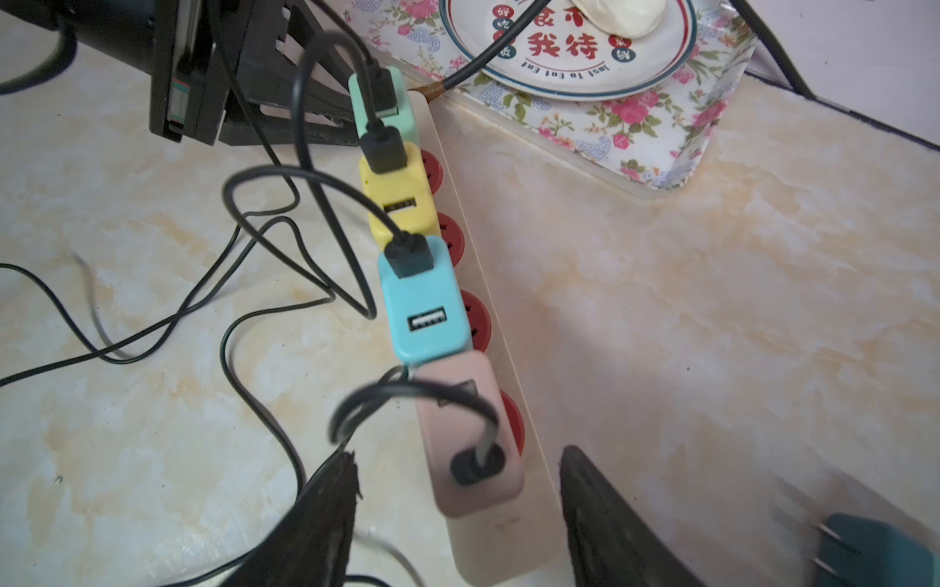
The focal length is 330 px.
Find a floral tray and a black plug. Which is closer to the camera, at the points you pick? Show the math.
Floral tray: pixel (644, 135), depth ≈ 24.2 cm
Black plug: pixel (409, 255), depth ≈ 10.5 cm
Depths: 10.5 < 24.2
Closer to the camera: black plug
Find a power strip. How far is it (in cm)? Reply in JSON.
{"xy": [507, 539], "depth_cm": 12.7}
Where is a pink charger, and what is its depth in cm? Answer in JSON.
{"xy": [452, 426], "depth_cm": 9.3}
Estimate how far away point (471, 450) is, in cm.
9.0
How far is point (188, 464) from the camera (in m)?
0.163
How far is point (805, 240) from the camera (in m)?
0.211
